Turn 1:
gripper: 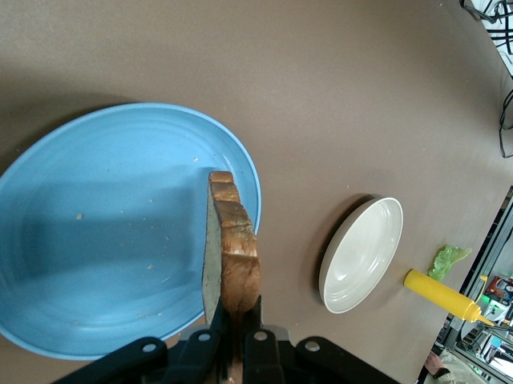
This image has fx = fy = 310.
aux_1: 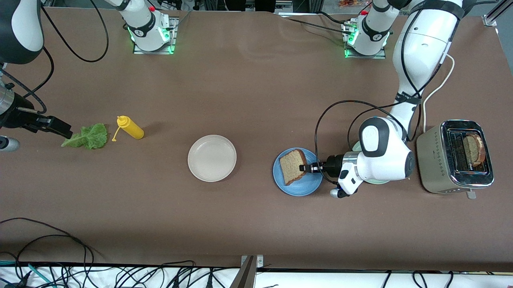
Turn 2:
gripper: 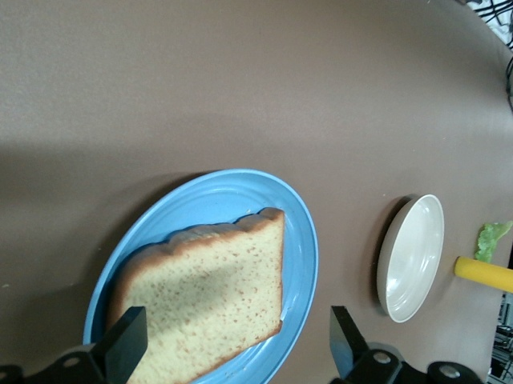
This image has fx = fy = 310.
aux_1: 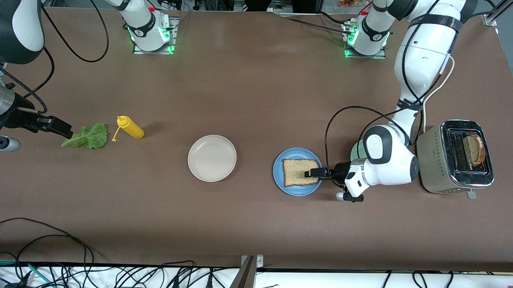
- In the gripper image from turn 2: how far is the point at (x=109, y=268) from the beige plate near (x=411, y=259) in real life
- 47.9 cm.
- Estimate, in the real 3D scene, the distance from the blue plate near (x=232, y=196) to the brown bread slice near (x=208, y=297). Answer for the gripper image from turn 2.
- 7.6 cm.
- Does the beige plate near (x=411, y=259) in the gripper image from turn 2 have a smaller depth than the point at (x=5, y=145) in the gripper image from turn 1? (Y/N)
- N.
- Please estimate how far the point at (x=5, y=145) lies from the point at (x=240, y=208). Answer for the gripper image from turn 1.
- 13.8 cm.
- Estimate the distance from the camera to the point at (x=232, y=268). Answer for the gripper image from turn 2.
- 22.9 cm.
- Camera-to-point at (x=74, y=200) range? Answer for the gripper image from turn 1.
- 19.7 cm.
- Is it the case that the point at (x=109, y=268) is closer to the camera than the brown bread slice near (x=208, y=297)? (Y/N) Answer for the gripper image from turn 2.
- Y.
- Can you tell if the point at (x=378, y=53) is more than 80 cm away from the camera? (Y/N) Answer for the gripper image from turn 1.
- N.
